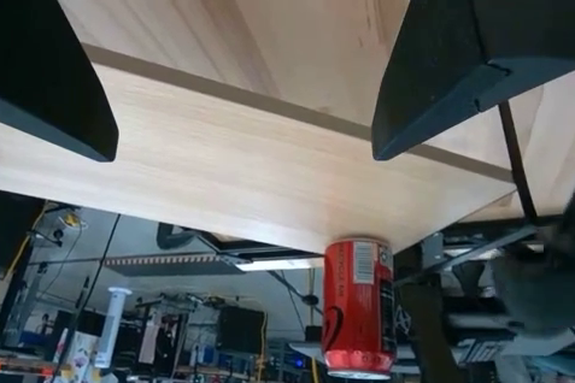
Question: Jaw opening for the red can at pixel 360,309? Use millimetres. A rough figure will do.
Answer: 63 millimeters

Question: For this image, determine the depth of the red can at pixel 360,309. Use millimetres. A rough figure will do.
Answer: 341 millimeters

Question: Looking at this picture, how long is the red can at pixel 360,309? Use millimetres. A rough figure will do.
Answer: 124 millimeters

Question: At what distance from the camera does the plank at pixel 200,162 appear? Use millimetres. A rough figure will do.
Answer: 286 millimeters

